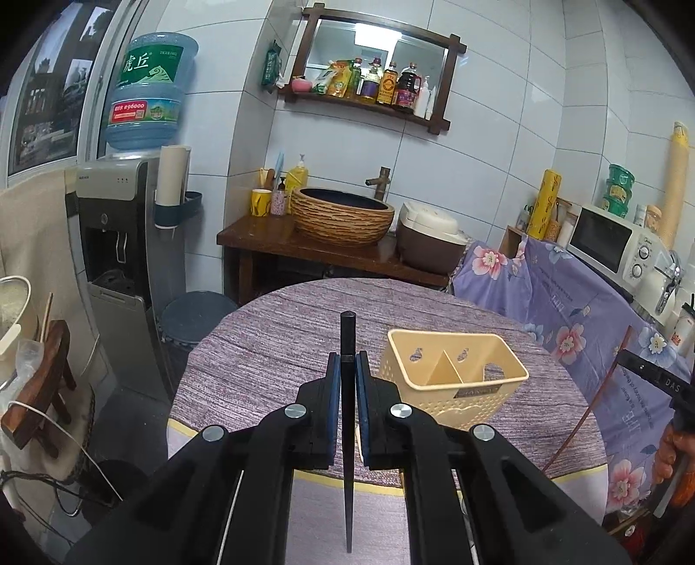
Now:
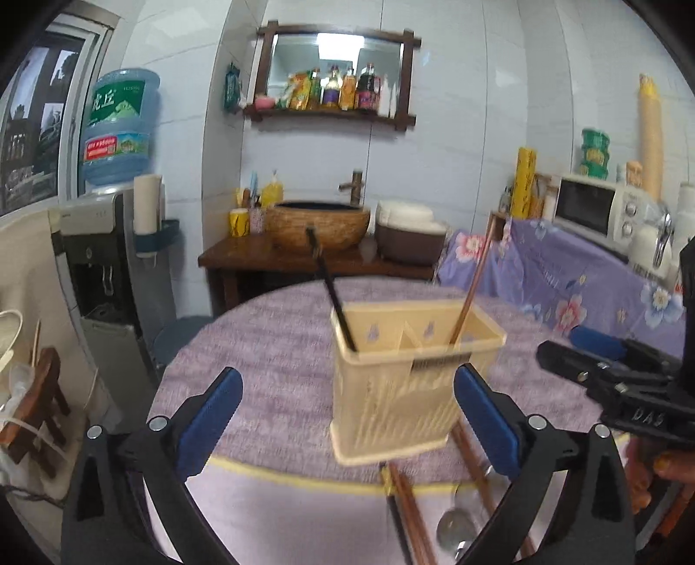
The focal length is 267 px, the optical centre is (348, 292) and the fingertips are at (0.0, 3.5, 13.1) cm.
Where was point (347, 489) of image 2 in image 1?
[371, 489]
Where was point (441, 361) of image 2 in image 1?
[478, 391]
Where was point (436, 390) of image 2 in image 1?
[466, 410]
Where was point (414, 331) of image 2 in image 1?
[451, 356]
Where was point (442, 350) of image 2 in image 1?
[482, 382]
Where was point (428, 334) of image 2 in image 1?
[461, 359]
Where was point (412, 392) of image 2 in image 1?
[450, 411]
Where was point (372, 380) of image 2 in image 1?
[423, 401]
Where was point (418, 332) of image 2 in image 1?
[453, 357]
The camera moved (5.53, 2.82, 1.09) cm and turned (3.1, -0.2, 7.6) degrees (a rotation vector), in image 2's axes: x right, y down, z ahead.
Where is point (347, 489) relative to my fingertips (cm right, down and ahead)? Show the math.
In image 1: (371, 489)
Lens distortion: too large to triangulate
Estimated depth ≈ 20.9 cm
Right of the camera ≈ -0.1 cm
Down from the camera ≈ 19.2 cm
From the fingertips = (right, down, depth) - fingertips = (-0.1, 19.2, 20.9) - (0.0, 3.5, 13.1) = (-0.1, 15.7, 7.8) cm
Would the fingertips close on that exact spot? no
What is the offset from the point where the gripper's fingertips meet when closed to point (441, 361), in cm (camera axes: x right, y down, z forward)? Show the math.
In image 1: (478, 391)
Lens distortion: too large to triangulate
Estimated depth ≈ 18.5 cm
Right of the camera ≈ 6.9 cm
Down from the camera ≈ 5.1 cm
From the fingertips = (right, down, depth) - fingertips = (6.9, 5.1, 18.5) - (0.0, 3.5, 13.1) = (6.9, 1.6, 5.4) cm
Would the fingertips close on that exact spot? no
